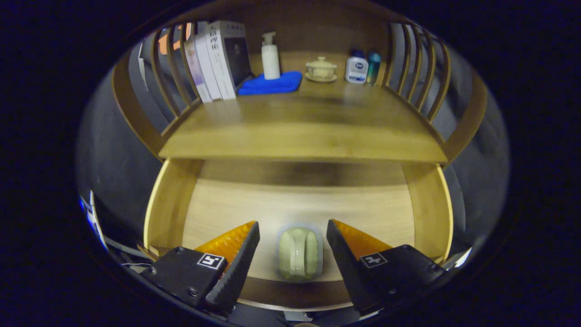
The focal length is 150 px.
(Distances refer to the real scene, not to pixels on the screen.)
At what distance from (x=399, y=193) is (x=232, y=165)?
37.0cm

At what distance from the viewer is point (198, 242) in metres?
0.19

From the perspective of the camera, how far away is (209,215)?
0.768 feet

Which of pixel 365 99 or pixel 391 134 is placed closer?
pixel 391 134

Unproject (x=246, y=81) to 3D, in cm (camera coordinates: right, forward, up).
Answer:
(-11.4, 27.7, 22.8)

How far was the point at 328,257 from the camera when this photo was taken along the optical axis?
0.19 metres

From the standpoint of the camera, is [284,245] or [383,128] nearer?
[284,245]

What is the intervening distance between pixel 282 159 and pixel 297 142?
31 mm

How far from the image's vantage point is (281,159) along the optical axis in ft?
0.55

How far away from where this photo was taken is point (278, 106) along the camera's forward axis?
0.24 metres

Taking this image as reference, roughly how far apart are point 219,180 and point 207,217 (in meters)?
0.10

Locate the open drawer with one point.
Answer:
(168, 204)

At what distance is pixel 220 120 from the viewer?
224mm

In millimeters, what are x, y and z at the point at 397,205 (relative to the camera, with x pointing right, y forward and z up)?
(204, 226, -90)

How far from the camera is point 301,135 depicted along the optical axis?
0.604ft

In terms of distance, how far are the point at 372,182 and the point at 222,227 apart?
0.31 meters

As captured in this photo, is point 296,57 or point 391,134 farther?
point 296,57

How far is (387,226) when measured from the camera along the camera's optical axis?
20.4 centimetres
